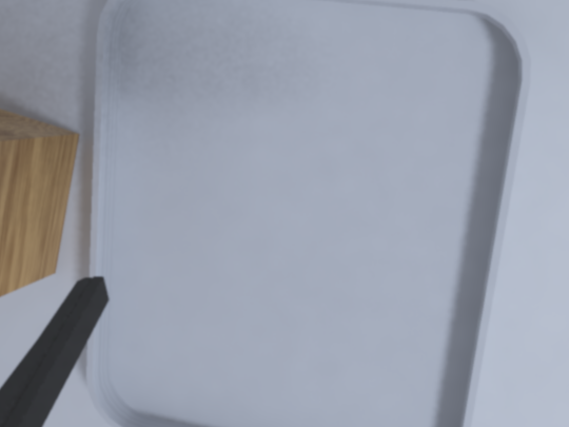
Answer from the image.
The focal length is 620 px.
- What's the z-distance of the point at column 195, row 295 from the camera (centimeters)?
- About 22.4 cm
- If I'm looking through this camera, how far away is the point at column 308, row 154 (centimeters)?
- About 20.3 cm
- Between the point at column 331, row 405 and the point at column 303, row 2, how far is it (centimeters)?
- About 13.5 cm
- How long would a straight line from the point at column 195, row 295 to the point at column 165, row 98 be (centimeters)?
- About 6.9 cm
- Is the point at column 165, row 98 more distant from the camera than 11 cm? Reply YES or NO.
- YES
- Please compute the straight-line distance between the point at column 308, row 154 and the point at column 159, row 364. Answer in centimeters.
- About 9.6 cm
- Determine whether the point at column 248, row 368 is located at a distance greater than 30 cm from the camera. Reply YES or NO.
- NO
- Given the point at column 159, row 364 and the point at column 303, row 2, return the one closer to the camera.
- The point at column 303, row 2
